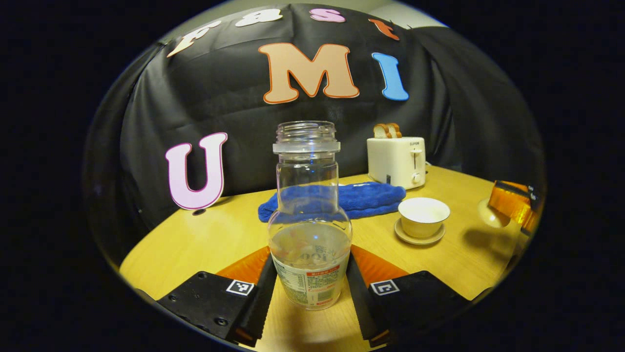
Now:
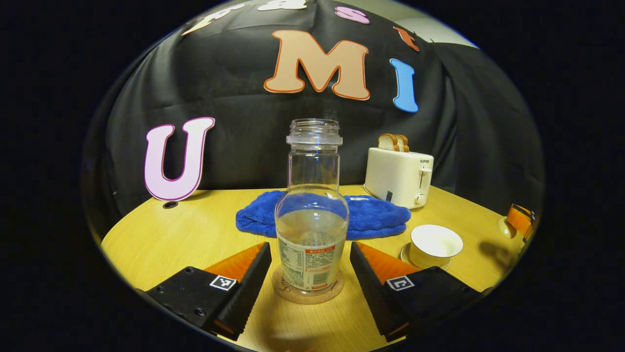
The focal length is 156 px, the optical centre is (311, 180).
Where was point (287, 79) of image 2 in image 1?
[282, 90]
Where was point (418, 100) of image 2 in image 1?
[407, 88]
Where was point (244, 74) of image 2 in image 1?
[244, 90]
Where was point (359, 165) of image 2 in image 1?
[361, 155]
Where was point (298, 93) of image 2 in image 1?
[294, 101]
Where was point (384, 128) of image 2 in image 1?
[378, 119]
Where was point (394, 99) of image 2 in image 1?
[383, 90]
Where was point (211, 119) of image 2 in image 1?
[224, 133]
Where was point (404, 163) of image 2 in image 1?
[396, 148]
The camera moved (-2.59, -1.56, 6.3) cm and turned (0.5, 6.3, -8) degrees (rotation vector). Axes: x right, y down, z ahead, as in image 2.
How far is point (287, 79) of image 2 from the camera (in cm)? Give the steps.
In image 1: (282, 90)
Lens distortion: too large to triangulate
Depth by eye: about 35.8 cm
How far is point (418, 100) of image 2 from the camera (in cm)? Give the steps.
In image 1: (407, 88)
Lens distortion: too large to triangulate
Depth by eye: about 47.8 cm
